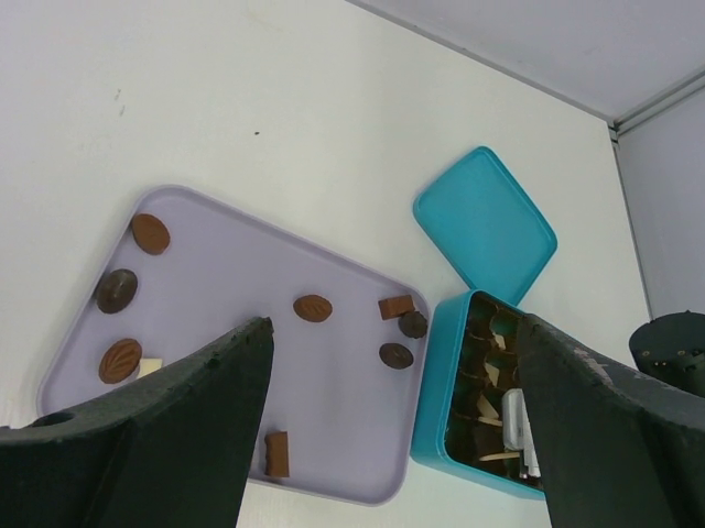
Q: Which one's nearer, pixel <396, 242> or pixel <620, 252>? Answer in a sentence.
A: Out of pixel <396, 242> and pixel <620, 252>, closest to the camera is pixel <396, 242>.
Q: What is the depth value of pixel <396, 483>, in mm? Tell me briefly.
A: The camera depth at pixel <396, 483> is 444 millimeters.
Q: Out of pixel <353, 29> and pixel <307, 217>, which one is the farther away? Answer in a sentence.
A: Between pixel <307, 217> and pixel <353, 29>, the one that lies farther from the camera is pixel <353, 29>.
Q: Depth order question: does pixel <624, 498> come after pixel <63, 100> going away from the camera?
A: no
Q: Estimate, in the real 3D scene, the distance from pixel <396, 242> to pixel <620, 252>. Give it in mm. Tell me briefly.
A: Pixel <396, 242> and pixel <620, 252> sit about 442 millimeters from each other.
